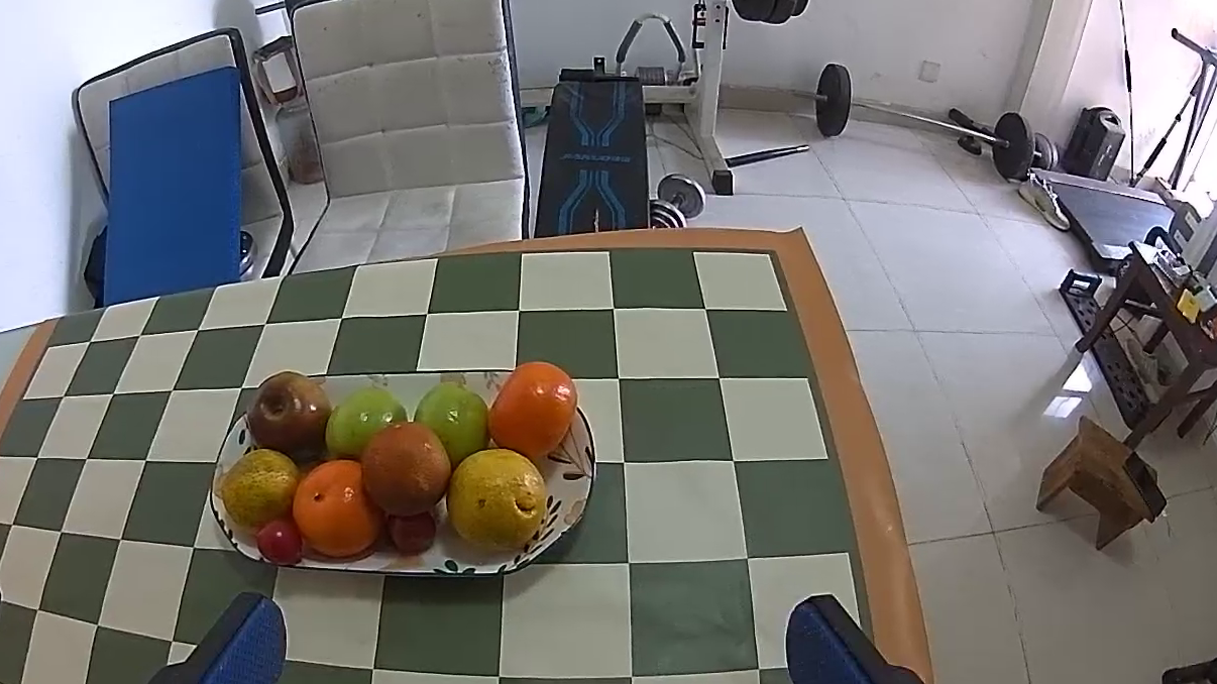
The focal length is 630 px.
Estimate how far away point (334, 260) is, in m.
1.037
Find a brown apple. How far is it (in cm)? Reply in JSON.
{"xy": [288, 414], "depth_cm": 39.9}
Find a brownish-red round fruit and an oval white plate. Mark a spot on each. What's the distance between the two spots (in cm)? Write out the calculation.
Brownish-red round fruit: pixel (406, 459), depth ~ 34.7 cm
Oval white plate: pixel (568, 472), depth ~ 41.0 cm
Gap in the image plane ~ 9.6 cm
Depth gap = 41.0 - 34.7 = 6.3 cm
Distance = sqrt(gap in the image plane**2 + depth gap**2) = sqrt(9.6**2 + 6.3**2) = 11.5 cm
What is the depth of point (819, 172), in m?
1.832
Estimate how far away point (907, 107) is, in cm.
199.4
